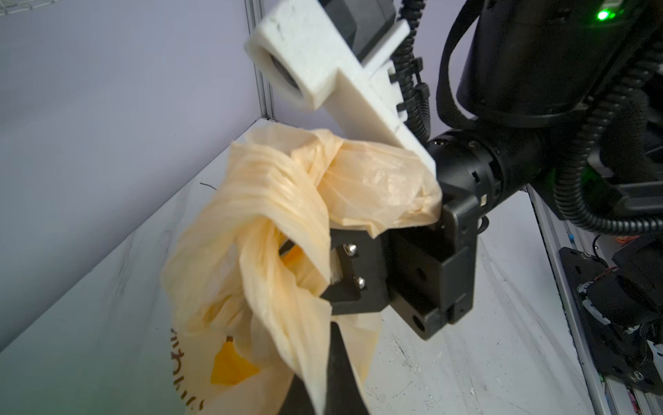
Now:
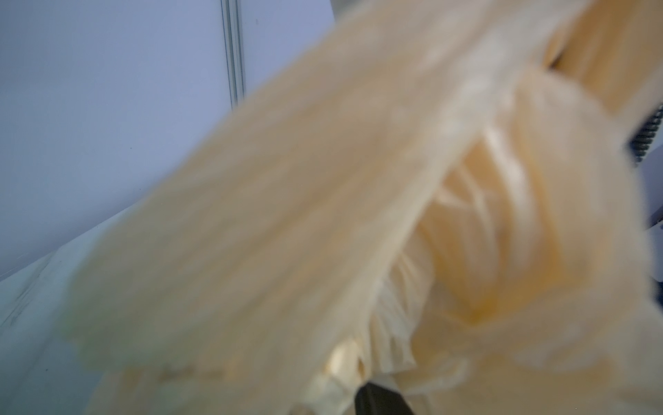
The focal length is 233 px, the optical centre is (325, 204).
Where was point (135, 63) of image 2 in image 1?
[168, 49]
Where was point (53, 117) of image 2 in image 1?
[112, 117]
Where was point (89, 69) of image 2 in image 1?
[132, 65]
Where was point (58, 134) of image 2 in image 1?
[118, 132]
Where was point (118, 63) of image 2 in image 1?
[154, 53]
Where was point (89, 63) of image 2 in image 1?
[131, 59]
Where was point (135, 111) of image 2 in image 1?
[174, 98]
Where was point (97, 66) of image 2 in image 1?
[138, 61]
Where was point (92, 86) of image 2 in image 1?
[137, 81]
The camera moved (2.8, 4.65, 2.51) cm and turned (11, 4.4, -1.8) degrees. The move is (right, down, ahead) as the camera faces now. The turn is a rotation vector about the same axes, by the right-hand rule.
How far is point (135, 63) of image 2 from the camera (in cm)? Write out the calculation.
Match in image 1: (168, 49)
Lens distortion: small, but non-square pixels can throw off triangulation
Depth by eye ≈ 40.0 cm
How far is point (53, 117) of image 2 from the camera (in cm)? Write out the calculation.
Match in image 1: (112, 117)
Lens distortion: small
Without the rotation = (112, 117) rotated by (-11, -4.4, 1.8) degrees = (92, 154)
Parallax in x = 92 - 53 = 39 px
Pixels from centre = 92 - 325 = -233 px
Depth = (focal length · move right - pixels from centre · move ahead) / parallax = (233 · 2.8 - (-233) · 2.51) / 39 = (652.4 - (-584.83)) / 39 = 1237.23 / 39 = 31.7 cm
